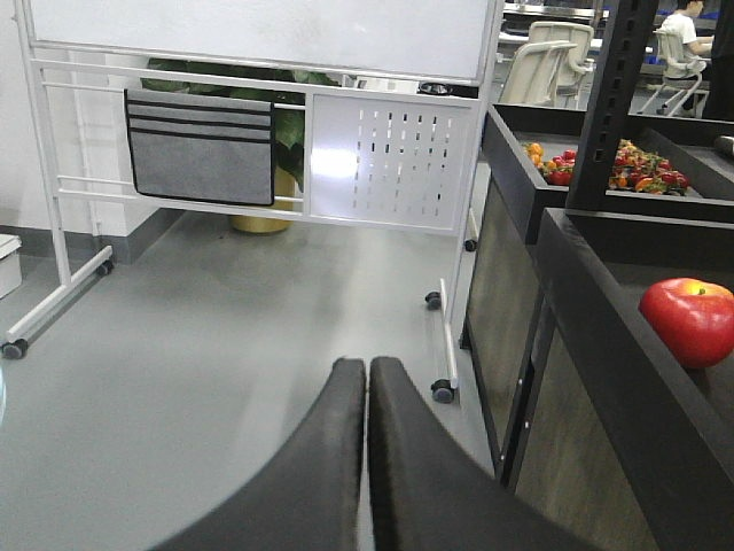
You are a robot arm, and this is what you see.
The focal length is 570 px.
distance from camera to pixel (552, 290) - 0.79 meters
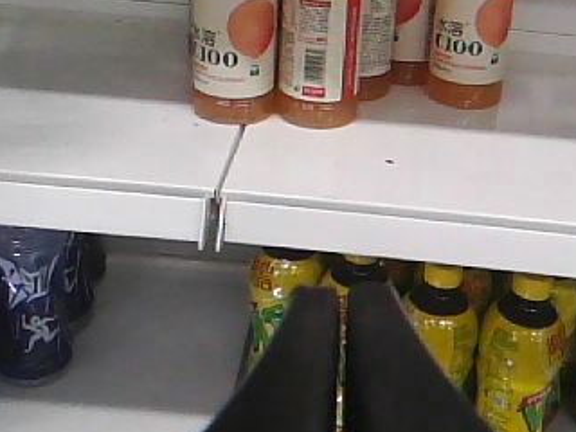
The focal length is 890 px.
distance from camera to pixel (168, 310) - 0.97 meters
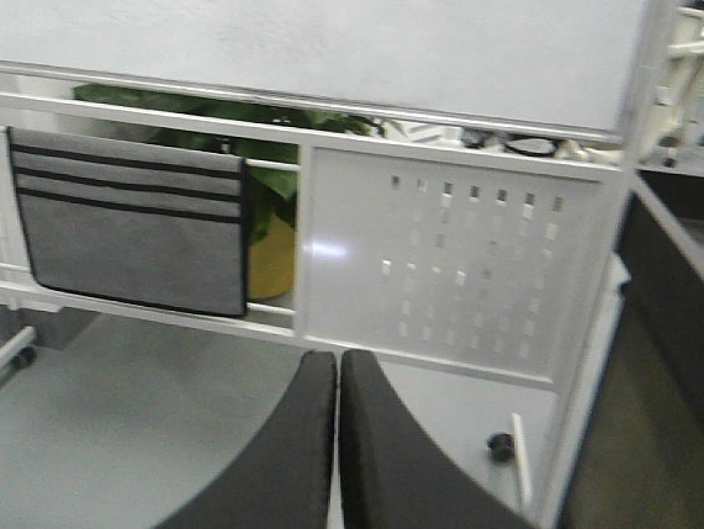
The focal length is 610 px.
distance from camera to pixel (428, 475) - 0.08 meters
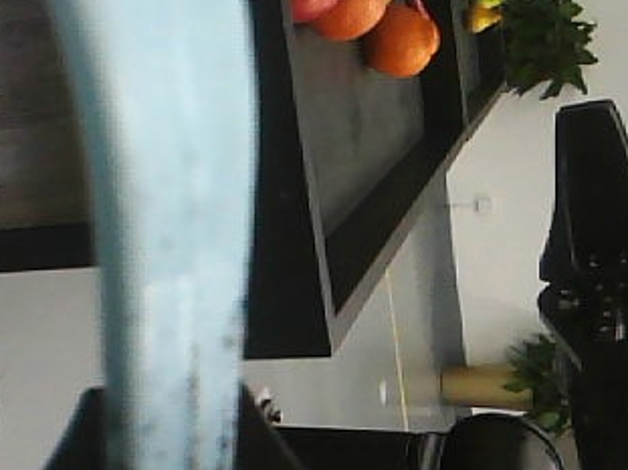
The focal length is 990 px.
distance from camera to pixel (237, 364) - 0.09 meters
